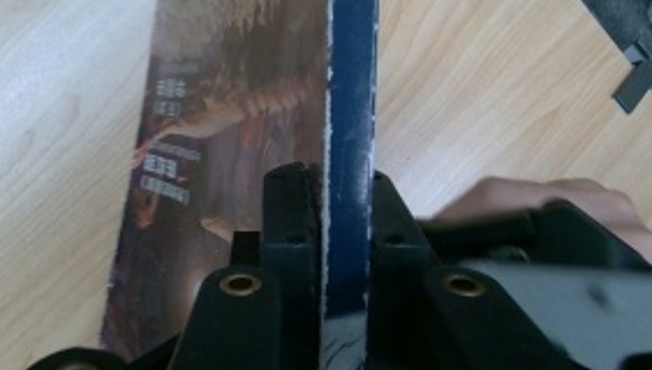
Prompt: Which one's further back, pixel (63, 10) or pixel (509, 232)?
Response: pixel (63, 10)

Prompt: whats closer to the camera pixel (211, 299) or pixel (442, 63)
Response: pixel (211, 299)

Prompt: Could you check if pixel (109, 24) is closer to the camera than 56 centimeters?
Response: yes

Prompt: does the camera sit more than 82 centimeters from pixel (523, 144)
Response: no

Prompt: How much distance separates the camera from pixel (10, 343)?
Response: 26.2 centimeters

